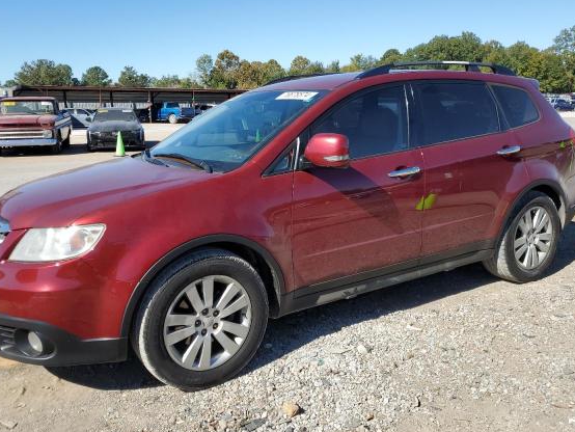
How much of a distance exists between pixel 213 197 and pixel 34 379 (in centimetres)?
156

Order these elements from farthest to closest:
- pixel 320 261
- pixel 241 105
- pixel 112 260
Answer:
pixel 241 105
pixel 320 261
pixel 112 260

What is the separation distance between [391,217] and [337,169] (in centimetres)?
56

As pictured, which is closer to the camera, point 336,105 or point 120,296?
point 120,296

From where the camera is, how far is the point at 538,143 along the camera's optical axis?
183 inches

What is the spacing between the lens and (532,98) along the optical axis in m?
4.84

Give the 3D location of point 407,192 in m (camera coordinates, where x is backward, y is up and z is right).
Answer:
(-3.76, 0.17, 0.85)

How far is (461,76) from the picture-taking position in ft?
14.4

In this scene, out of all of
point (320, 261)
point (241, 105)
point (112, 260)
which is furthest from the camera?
point (241, 105)

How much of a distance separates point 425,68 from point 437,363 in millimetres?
2741

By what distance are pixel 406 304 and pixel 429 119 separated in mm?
1469

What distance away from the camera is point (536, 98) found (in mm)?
4878

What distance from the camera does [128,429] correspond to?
271 centimetres

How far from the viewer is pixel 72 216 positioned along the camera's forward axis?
2.74 m

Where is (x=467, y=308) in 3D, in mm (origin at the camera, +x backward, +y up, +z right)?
(-4201, -729, 1413)

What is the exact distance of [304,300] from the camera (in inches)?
136

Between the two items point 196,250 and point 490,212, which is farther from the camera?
point 490,212

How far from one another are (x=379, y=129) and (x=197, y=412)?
2223 mm

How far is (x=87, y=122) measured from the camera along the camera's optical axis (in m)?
36.3

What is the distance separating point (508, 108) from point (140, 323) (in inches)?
139

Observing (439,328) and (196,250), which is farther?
(439,328)

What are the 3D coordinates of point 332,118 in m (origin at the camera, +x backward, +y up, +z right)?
(-3.54, 0.65, 0.30)

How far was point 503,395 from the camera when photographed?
9.89 ft
